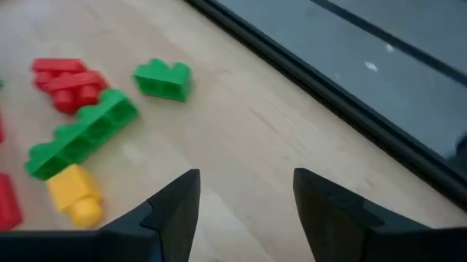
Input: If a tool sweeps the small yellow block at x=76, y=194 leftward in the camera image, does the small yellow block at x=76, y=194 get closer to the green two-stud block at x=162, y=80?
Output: no
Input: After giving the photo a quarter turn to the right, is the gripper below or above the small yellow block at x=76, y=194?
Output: below
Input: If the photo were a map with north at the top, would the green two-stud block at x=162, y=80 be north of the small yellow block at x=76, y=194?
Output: yes
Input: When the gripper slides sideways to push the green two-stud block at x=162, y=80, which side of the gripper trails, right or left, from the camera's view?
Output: right
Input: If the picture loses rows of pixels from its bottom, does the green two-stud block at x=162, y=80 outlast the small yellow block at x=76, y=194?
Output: yes
